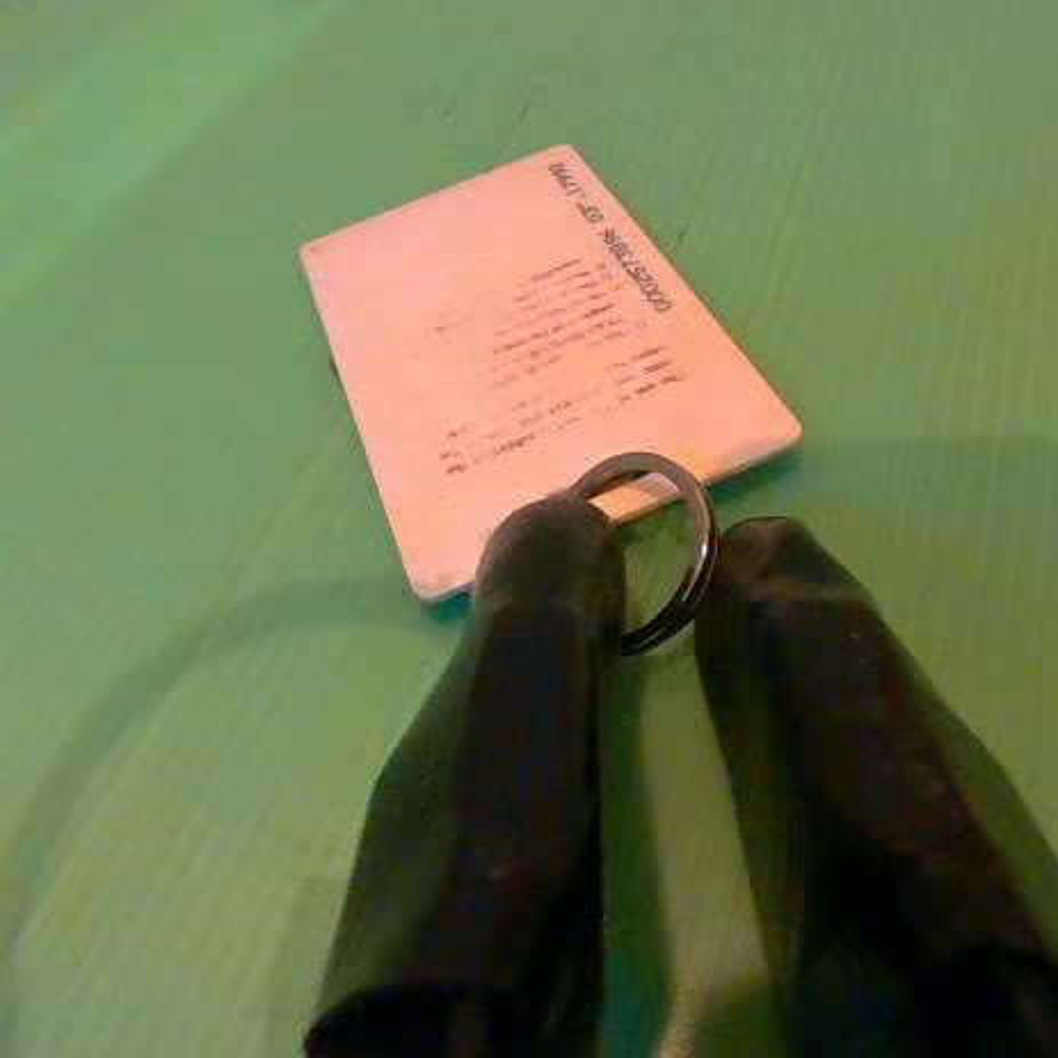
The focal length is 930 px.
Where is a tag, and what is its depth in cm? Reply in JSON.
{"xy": [517, 339], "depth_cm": 13.5}
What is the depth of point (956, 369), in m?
0.13
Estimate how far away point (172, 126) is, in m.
0.22
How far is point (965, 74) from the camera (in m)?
0.16
